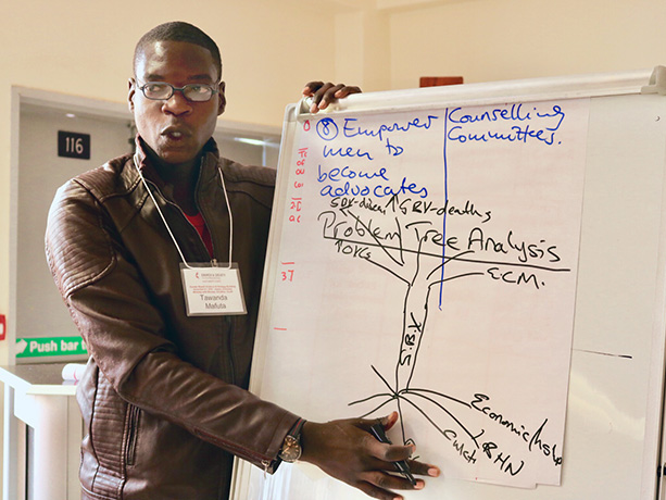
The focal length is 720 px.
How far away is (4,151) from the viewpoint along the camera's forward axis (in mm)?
2991

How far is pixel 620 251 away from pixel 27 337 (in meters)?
2.83

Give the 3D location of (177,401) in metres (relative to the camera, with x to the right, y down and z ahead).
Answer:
(-0.27, 0.27, 1.27)

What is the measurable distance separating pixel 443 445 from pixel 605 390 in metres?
0.29

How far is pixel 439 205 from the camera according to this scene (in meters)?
1.34

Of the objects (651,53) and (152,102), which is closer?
(152,102)

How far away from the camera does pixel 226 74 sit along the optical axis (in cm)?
377

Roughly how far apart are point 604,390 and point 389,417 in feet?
1.22

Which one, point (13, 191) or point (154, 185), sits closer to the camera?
point (154, 185)

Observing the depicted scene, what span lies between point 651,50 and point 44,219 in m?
2.88

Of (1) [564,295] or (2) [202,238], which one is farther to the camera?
(2) [202,238]

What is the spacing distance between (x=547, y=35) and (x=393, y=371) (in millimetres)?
2767

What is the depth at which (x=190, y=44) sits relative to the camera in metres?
1.43

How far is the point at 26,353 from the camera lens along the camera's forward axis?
3.25 meters

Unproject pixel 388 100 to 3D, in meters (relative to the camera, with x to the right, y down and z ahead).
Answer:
(0.11, -0.30, 1.43)

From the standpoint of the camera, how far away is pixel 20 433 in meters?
2.66

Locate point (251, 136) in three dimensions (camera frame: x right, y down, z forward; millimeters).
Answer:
(-451, -629, 4003)

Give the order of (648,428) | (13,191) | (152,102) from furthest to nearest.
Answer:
(13,191) → (152,102) → (648,428)

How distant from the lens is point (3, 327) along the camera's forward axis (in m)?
2.98

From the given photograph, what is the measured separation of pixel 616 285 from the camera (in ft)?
3.76

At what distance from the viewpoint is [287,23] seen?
405cm

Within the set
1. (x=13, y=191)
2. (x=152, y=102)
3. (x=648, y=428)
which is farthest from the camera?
(x=13, y=191)

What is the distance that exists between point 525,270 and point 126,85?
2609mm
